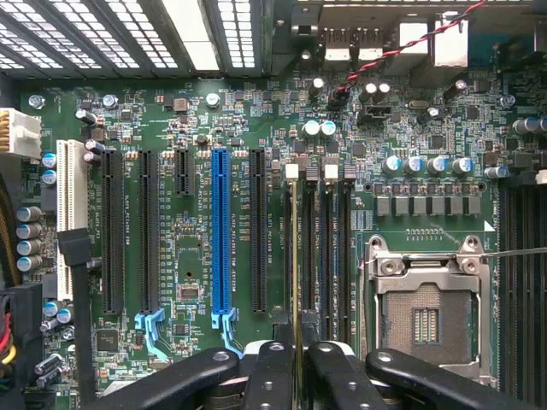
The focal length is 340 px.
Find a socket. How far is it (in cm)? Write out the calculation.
Location: (424, 318)
Edge pixels: (360, 309), (491, 309)
Apparent size = 491 - 360 = 131 px
Actual size ≈ 7.6 cm
Distance from the camera = focal length · actual size / apparent size = 340 · 7.6 / 131 = 19.7 cm
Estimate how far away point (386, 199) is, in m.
0.19
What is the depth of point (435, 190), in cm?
19.4
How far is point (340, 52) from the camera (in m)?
0.18
